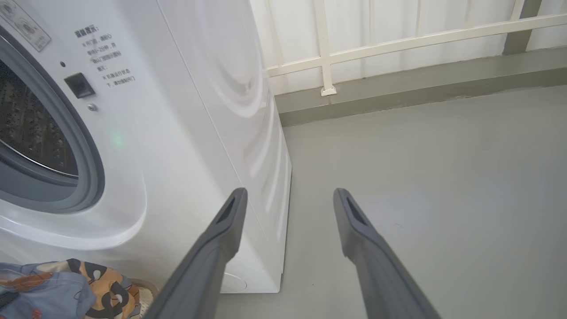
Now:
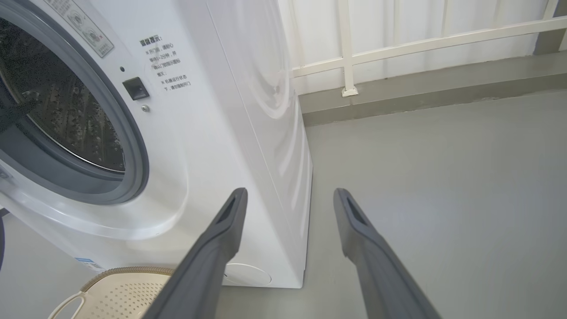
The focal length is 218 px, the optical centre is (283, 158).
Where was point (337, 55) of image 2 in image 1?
[315, 54]
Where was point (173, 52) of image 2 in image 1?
[112, 44]
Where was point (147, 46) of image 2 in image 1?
[83, 37]
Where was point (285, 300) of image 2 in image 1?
[262, 305]
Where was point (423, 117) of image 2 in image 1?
[399, 115]
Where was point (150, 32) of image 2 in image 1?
[85, 22]
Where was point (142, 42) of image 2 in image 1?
[77, 33]
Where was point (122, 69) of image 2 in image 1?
[62, 64]
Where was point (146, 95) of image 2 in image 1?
[91, 93]
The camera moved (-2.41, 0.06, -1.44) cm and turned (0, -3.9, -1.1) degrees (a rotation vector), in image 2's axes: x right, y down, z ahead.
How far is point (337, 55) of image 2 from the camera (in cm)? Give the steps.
Same point in image 1: (315, 54)
Lens distortion: small
Without the rotation = (315, 54) rotated by (0, 3.9, 1.1) degrees = (332, 53)
Shift in x = 332 - 337 = -5 px, too small to triangulate
Estimated depth ~ 93.7 cm
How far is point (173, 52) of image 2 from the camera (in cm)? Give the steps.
Same point in image 1: (112, 44)
Lens distortion: too large to triangulate
Estimated depth ~ 18.3 cm
